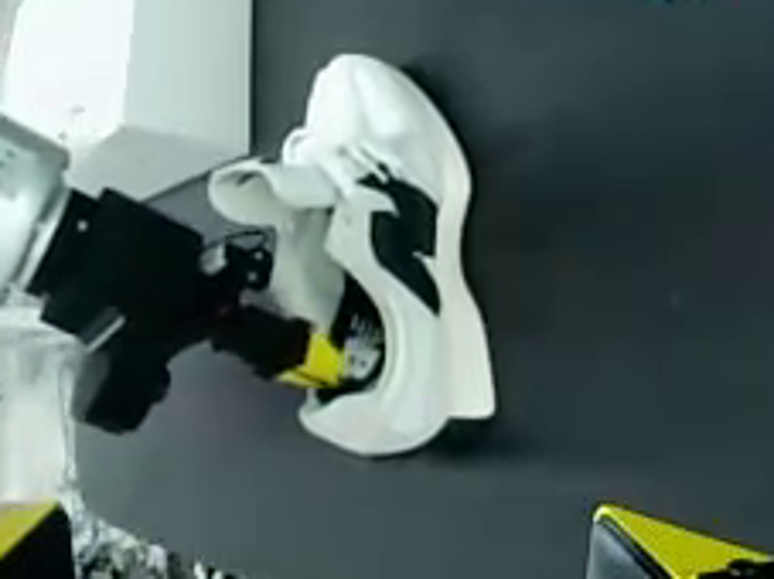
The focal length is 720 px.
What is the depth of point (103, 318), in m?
0.350
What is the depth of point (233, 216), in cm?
44.5
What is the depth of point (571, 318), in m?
0.428
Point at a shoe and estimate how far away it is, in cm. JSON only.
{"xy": [366, 195], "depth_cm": 45.0}
